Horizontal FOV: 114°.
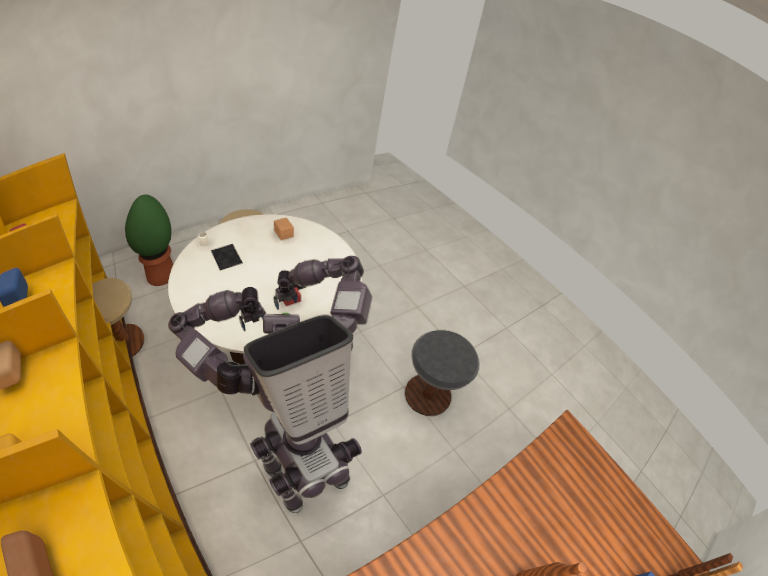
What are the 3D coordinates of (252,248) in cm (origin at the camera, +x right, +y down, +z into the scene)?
(-87.2, -26.2, 246.2)

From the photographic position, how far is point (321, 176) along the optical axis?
171.39 inches

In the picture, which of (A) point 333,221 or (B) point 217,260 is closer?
(B) point 217,260

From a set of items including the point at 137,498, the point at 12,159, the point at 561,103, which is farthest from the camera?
the point at 561,103

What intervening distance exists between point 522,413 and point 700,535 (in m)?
2.093

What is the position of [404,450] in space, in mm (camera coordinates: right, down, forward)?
(138, 1095, 2455)

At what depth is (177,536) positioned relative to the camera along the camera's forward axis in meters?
1.697

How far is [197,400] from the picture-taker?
243.9 centimetres

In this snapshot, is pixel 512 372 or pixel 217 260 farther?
pixel 512 372

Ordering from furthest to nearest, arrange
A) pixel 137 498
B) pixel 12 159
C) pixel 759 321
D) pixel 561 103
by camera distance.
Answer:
1. pixel 561 103
2. pixel 759 321
3. pixel 12 159
4. pixel 137 498

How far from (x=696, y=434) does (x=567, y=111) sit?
3.863 m

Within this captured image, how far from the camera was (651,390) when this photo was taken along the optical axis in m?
3.094

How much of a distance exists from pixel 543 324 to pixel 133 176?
4.139 m

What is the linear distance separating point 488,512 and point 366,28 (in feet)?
13.467

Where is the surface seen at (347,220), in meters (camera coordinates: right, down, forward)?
(-0.401, -0.741, 4.198)

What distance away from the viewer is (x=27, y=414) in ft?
3.352

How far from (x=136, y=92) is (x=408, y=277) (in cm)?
301.9

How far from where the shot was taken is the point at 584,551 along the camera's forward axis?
1.279m

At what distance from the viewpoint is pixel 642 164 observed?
3.428 meters

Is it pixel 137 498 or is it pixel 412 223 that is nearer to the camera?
pixel 137 498

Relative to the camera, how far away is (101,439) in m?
1.333

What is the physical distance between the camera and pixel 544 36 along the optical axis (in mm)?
3760

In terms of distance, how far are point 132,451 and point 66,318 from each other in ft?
2.745
